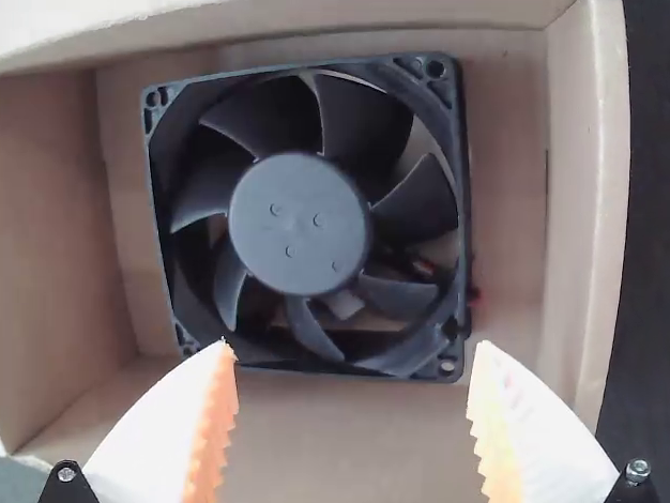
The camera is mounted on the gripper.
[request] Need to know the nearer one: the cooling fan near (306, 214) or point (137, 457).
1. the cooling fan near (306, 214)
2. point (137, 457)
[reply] 2. point (137, 457)
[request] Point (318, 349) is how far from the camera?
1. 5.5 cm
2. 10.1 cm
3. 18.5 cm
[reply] 3. 18.5 cm
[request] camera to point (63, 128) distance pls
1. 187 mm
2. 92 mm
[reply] 1. 187 mm
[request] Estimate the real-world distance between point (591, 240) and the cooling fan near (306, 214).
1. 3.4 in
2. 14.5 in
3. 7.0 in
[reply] 1. 3.4 in
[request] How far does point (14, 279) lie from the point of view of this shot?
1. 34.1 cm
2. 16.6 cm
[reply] 2. 16.6 cm
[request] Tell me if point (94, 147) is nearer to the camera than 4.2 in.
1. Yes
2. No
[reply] 2. No
